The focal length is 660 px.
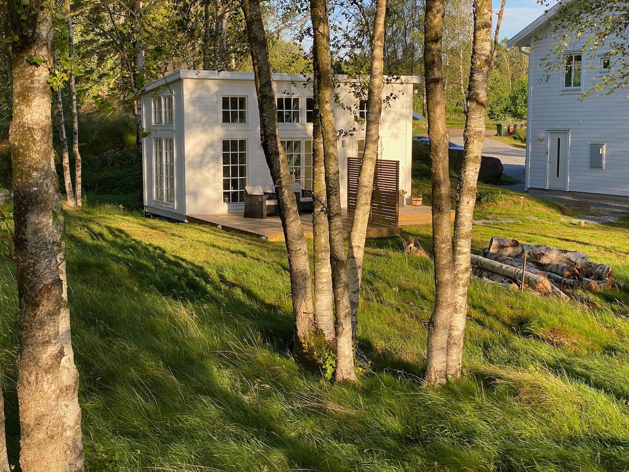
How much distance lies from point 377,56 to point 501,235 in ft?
30.3

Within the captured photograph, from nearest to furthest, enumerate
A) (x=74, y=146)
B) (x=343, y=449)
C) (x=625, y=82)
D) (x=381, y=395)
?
(x=343, y=449)
(x=381, y=395)
(x=625, y=82)
(x=74, y=146)

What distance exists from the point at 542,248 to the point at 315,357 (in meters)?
5.80

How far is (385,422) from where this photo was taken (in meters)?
4.38

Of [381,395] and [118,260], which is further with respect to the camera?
[118,260]

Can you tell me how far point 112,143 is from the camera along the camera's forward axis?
2973 centimetres

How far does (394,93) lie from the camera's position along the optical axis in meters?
17.0

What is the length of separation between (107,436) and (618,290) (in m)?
6.95

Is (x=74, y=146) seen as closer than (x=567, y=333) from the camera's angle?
No

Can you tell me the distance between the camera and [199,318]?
6578 millimetres

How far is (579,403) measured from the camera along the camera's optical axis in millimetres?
4477

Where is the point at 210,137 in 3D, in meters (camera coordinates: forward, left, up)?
(15.89, 2.50, 2.37)

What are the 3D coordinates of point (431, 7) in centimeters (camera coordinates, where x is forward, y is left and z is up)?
(488, -86, 168)

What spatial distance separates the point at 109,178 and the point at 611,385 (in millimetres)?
24447

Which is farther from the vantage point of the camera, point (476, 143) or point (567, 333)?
point (567, 333)

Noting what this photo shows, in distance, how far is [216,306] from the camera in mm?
7211

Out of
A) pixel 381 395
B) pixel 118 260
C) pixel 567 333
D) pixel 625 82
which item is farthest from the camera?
pixel 625 82

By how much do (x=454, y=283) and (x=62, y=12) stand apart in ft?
10.5

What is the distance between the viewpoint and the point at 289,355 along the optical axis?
225 inches

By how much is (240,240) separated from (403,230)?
13.3ft

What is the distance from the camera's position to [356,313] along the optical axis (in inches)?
248

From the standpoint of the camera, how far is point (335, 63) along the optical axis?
7.52 meters

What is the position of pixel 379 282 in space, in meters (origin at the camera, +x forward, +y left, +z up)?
(8.65, -0.85, -0.61)
